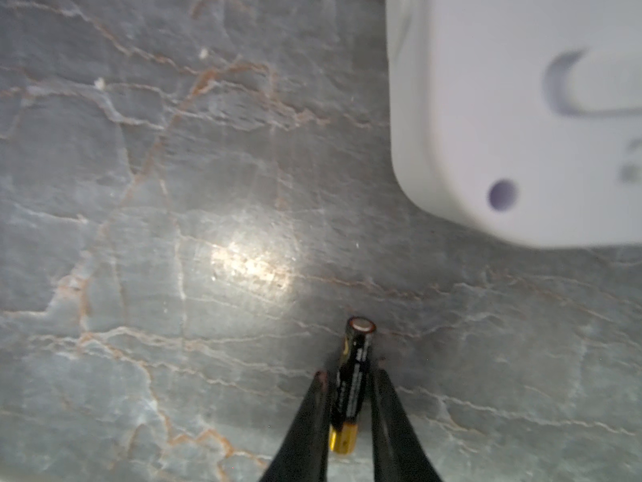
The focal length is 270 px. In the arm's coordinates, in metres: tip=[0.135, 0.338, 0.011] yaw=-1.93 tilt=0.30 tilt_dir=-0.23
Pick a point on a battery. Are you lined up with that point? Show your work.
Battery: at (352, 386)
Going straight down, the gripper lands at: (349, 388)
Error right in the picture ≈ 0.001 m
Error up in the picture ≈ 0.004 m
Picture right, in the arm's axes = (cos(yaw), sin(yaw)) = (cos(-1.93), sin(-1.93)) = (-0.352, -0.936)
Picture up, in the arm's axes = (-sin(yaw), cos(yaw)) = (0.936, -0.352)
Move = error right × picture right + error up × picture up = 0.001 × (-0.352, -0.936) + 0.004 × (0.936, -0.352) = (0.003, -0.002) m
New position = tip + move = (0.135, 0.338) + (0.003, -0.002) = (0.138, 0.336) m
Distance to move = √(0.003² + (-0.002)²) = 0.004 m
Lined up (within 0.02 m)? 0.004 < 0.02, so yes
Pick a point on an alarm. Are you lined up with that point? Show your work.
Alarm: at (565, 137)
Going straight down, the gripper lands at: (349, 388)
Error right in the picture ≈ 0.031 m
Error up in the picture ≈ 0.071 m
Picture right, in the arm's axes = (cos(yaw), sin(yaw)) = (cos(-1.93), sin(-1.93)) = (-0.352, -0.936)
Picture up, in the arm's axes = (-sin(yaw), cos(yaw)) = (0.936, -0.352)
Move = error right × picture right + error up × picture up = 0.031 × (-0.352, -0.936) + 0.071 × (0.936, -0.352) = (0.056, -0.054) m
New position = tip + move = (0.135, 0.338) + (0.056, -0.054) = (0.191, 0.284) m
Distance to move = √(0.056² + (-0.054)²) = 0.078 m
Lined up (within 0.02 m)? 0.078 ≥ 0.02, so no
